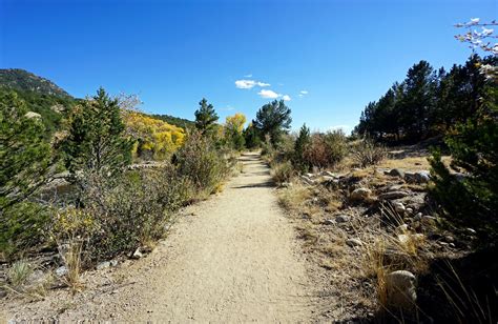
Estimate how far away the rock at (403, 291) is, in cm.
219.5
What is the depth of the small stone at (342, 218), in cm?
462.3
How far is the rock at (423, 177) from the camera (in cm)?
515.8
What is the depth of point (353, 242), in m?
3.662
